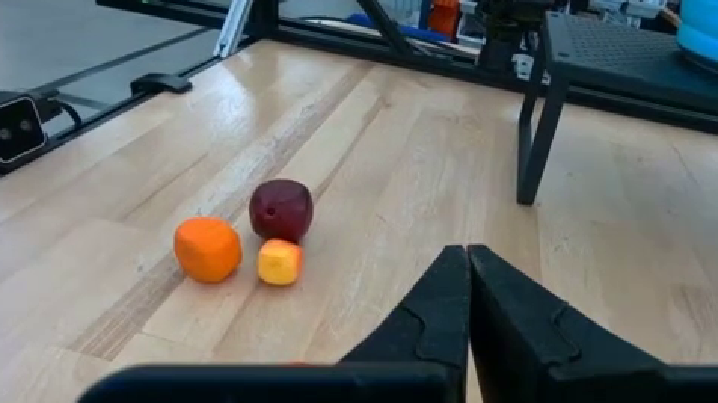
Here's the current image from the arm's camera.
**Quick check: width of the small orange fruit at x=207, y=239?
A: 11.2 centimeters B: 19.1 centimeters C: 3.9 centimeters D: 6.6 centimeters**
C

